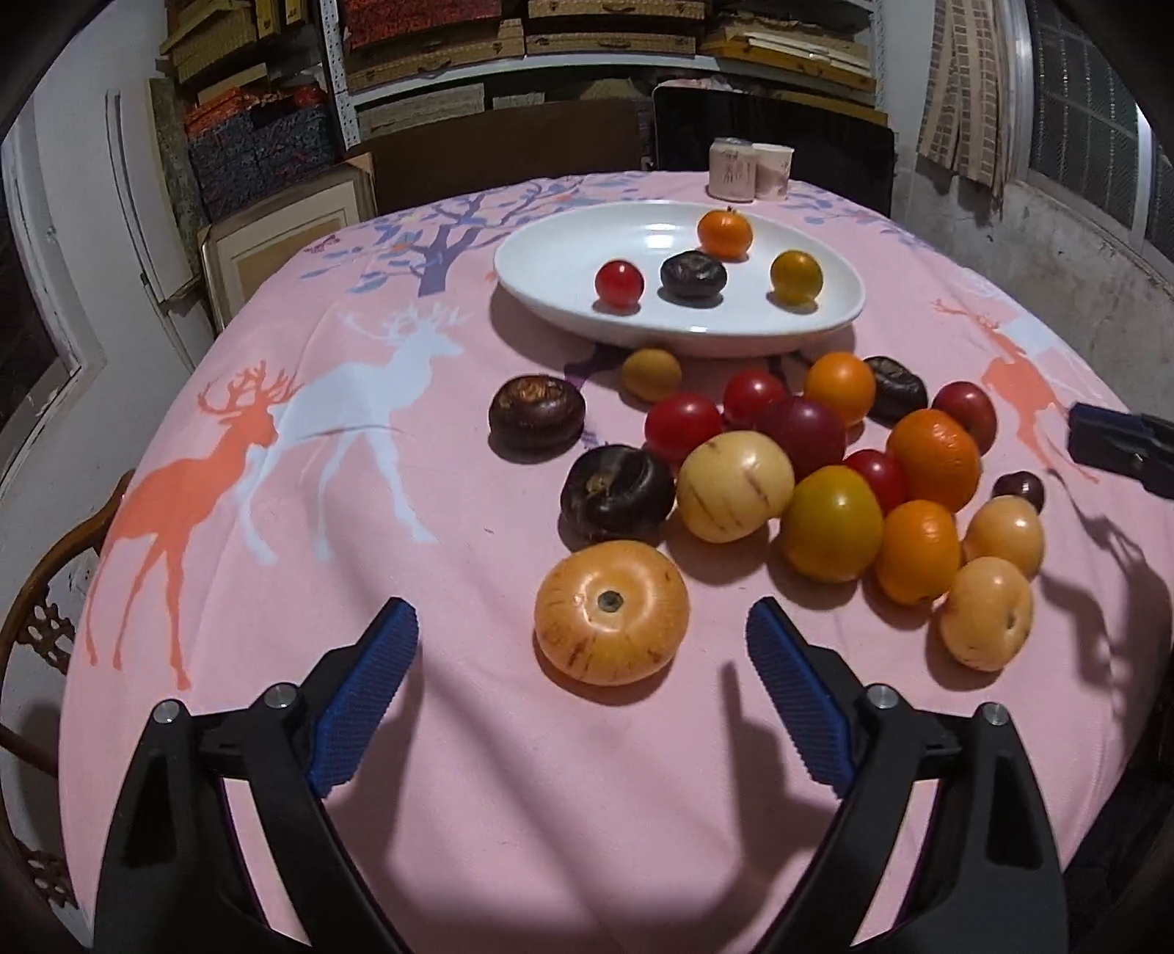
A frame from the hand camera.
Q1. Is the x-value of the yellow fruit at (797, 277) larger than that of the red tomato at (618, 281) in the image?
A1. yes

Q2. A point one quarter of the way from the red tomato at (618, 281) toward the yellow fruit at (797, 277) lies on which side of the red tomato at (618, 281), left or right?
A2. right

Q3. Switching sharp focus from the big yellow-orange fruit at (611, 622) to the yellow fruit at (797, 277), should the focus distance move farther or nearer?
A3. farther

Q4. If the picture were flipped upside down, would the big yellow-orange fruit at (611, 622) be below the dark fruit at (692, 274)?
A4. no

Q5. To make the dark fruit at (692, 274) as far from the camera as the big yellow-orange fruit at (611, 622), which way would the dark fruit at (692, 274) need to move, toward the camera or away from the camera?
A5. toward the camera

